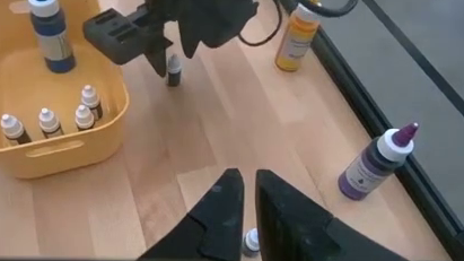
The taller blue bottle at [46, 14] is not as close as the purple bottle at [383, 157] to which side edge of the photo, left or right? Right.
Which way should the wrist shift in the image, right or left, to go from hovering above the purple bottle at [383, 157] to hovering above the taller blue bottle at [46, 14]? Left.
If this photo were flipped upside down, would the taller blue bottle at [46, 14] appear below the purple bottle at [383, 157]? Yes.
